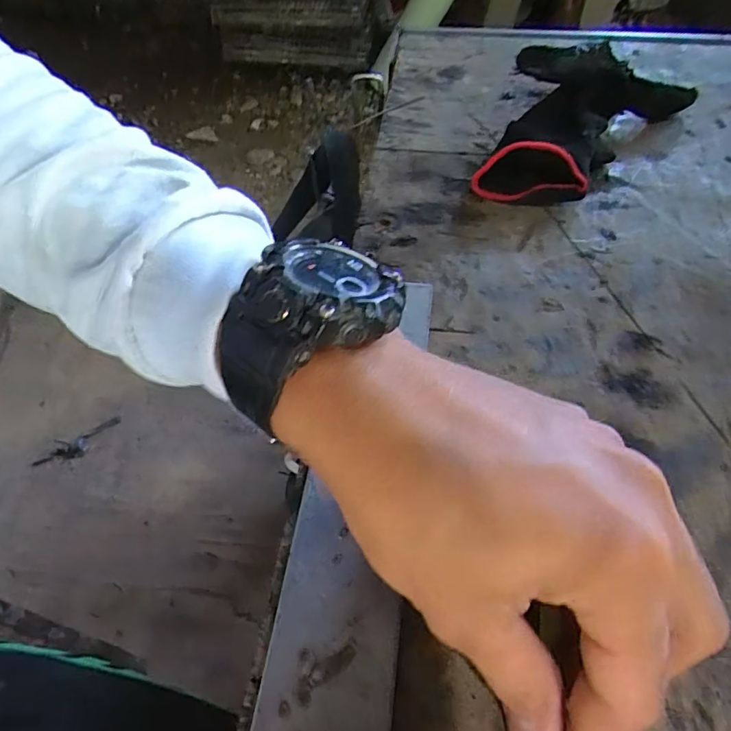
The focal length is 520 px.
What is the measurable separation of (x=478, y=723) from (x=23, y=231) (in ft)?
0.750

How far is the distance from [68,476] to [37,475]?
62mm

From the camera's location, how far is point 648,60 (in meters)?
0.479

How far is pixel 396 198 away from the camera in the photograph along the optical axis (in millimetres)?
350

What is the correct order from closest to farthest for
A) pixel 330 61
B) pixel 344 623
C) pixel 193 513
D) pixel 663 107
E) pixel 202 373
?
pixel 202 373
pixel 344 623
pixel 663 107
pixel 193 513
pixel 330 61

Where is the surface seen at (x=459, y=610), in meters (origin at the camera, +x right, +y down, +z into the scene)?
(0.026, 0.066, 0.140)

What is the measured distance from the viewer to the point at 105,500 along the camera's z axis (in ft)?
3.300

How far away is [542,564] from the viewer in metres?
0.124

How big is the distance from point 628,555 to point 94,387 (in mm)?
1281

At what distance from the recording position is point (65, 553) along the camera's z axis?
98.2 cm

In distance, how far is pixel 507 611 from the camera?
0.140 metres

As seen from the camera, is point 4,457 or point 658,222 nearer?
point 658,222

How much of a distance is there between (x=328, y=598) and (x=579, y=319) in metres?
0.196

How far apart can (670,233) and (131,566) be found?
1007 mm

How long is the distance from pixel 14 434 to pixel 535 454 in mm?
1261

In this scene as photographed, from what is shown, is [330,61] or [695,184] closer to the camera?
[695,184]

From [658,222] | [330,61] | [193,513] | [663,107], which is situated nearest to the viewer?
[658,222]

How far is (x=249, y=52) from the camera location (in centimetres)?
214.8

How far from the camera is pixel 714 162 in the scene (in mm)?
376

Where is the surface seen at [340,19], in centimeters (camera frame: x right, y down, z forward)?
(-10.0, -138.0, 205.5)

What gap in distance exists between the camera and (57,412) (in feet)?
3.766

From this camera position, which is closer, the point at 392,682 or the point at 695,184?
the point at 392,682

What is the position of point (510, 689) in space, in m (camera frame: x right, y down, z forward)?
(0.043, 0.097, 0.154)
